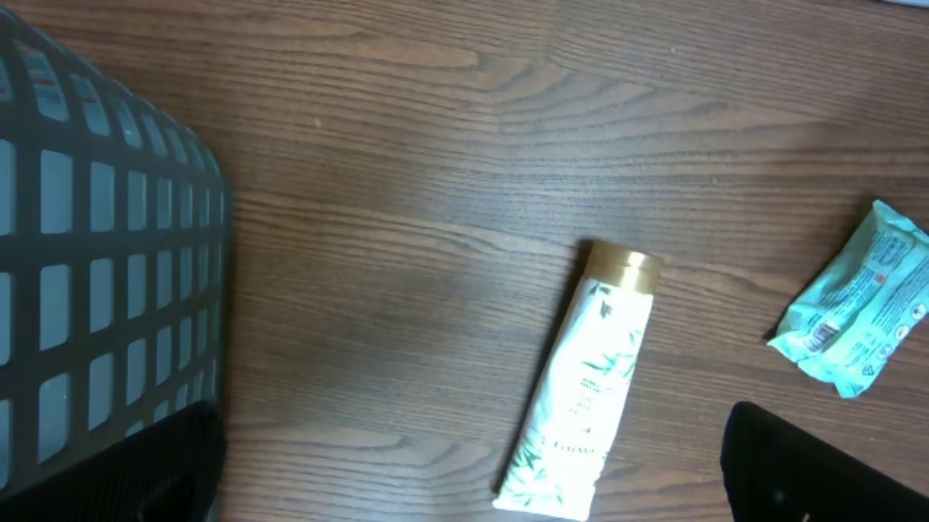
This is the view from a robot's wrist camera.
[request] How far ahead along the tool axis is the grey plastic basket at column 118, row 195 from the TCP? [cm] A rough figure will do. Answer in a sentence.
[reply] The approach depth from the fingertips to the grey plastic basket at column 118, row 195 is about 10 centimeters.
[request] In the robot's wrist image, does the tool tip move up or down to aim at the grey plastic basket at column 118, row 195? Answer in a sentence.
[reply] For the fingers to point right at the grey plastic basket at column 118, row 195, the wrist-cam view says move up.
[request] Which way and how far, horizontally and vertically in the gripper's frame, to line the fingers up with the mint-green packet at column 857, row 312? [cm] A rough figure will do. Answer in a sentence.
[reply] It's 29 centimeters to the right and 11 centimeters down in the gripper's frame.
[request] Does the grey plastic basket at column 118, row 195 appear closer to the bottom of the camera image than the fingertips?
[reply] No.
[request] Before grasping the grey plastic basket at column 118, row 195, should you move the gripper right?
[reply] no
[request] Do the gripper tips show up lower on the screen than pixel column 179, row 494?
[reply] No.
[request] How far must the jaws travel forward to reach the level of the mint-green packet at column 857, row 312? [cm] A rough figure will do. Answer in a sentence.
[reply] The approach-axis offset between the TCP and the mint-green packet at column 857, row 312 is 22 centimeters.
